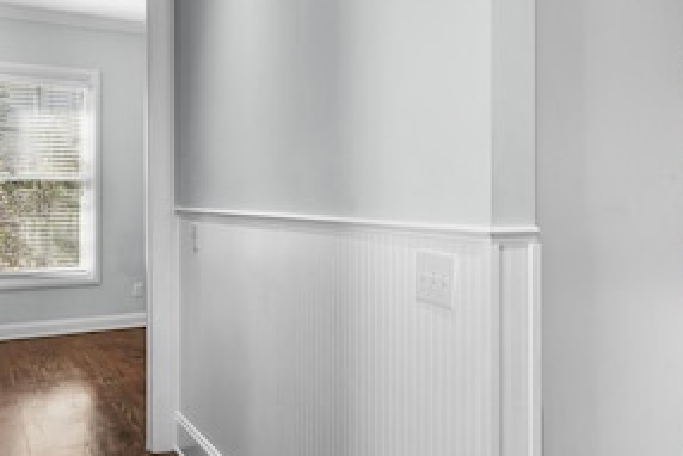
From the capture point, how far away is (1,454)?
3.61 m

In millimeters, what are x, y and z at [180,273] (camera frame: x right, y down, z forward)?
(-717, 204, 3464)

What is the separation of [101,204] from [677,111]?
575 cm

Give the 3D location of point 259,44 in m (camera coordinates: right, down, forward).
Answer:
(-0.26, -0.62, 2.48)

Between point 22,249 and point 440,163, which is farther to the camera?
point 22,249

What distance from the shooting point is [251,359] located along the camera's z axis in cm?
258

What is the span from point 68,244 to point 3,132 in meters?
1.04

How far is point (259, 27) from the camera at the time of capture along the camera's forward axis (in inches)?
97.5

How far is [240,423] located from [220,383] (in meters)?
0.26

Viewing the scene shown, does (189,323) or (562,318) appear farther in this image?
(189,323)

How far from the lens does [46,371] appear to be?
5234 millimetres

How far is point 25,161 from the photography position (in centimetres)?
640

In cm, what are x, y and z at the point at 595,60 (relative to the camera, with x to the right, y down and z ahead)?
(55, -36, 148)

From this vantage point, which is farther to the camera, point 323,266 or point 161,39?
point 161,39

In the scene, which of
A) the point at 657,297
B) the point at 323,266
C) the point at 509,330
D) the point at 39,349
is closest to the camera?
the point at 509,330

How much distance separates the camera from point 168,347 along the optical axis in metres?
3.51

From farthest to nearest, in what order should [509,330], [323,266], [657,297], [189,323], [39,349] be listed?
[39,349] → [189,323] → [323,266] → [657,297] → [509,330]

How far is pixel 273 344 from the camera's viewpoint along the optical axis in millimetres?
2379

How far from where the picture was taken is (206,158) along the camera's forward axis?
3.07 meters

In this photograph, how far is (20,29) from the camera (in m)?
6.28

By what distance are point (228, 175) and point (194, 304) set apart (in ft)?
2.40

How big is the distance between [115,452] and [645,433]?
2.69 meters

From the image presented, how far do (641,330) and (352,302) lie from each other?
71 cm
